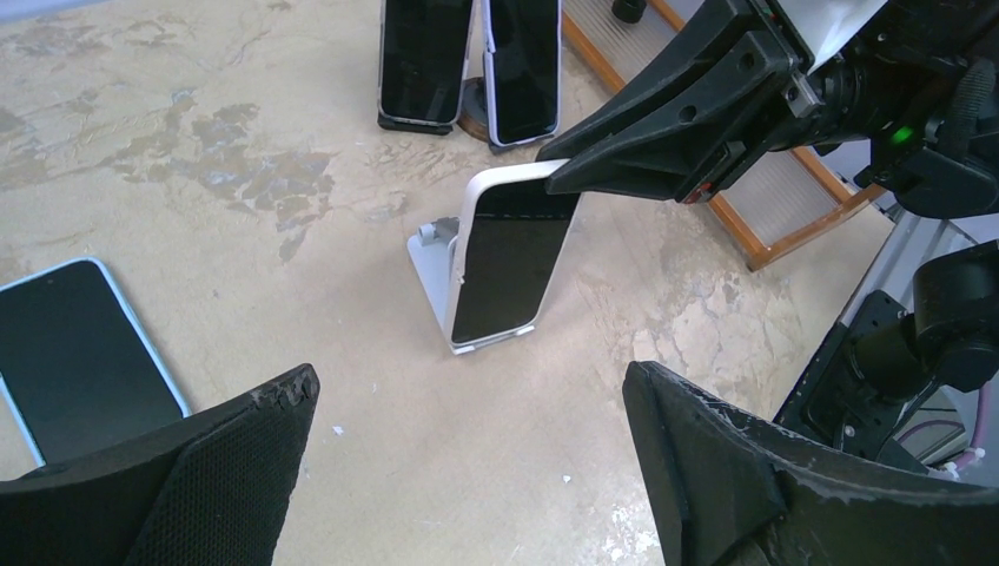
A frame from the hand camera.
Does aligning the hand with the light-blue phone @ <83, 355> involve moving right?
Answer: no
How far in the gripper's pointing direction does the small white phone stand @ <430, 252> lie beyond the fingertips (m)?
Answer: ~0.227 m
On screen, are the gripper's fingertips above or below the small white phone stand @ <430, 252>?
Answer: below
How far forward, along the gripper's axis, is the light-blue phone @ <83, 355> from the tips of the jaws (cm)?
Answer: ~10.1 cm
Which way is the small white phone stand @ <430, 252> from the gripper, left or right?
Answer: left
